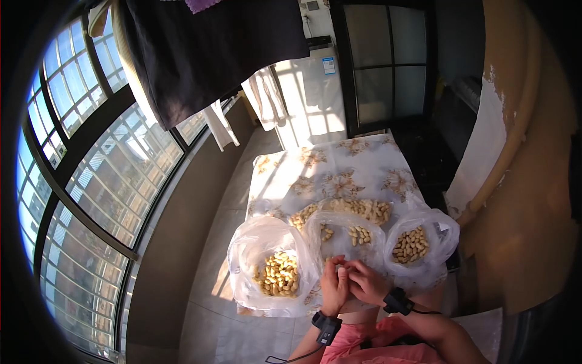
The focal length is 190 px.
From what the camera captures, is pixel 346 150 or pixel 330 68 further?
pixel 330 68

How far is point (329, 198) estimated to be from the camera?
1.916 ft

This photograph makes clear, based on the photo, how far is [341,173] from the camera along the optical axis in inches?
25.76

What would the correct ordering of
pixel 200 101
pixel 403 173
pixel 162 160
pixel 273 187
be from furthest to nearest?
pixel 162 160
pixel 273 187
pixel 403 173
pixel 200 101

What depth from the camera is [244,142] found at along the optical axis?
1.91 metres

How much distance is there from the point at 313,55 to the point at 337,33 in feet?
0.75

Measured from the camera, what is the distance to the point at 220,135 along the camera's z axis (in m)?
1.04

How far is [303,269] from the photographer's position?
41.6 centimetres

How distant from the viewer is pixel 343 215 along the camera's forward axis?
438 mm

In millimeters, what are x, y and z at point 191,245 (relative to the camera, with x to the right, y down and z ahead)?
(-775, 471, 1076)

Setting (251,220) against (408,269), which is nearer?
(408,269)

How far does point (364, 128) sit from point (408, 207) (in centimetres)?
103.0

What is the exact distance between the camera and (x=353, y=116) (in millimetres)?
1283

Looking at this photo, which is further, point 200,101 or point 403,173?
point 403,173

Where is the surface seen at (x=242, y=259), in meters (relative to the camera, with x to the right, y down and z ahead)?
(-0.146, 0.202, 0.414)

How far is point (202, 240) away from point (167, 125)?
114.6 centimetres

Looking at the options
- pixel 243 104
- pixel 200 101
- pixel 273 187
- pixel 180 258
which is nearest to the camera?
pixel 200 101

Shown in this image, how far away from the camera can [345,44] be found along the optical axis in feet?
2.96

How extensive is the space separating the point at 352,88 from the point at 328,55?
11.65 inches

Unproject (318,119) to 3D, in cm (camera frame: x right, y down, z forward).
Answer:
(11.7, -41.3, 125.1)

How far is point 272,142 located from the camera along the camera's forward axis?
1875 millimetres

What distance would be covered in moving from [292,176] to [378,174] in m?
0.32

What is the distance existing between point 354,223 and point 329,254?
12.2cm
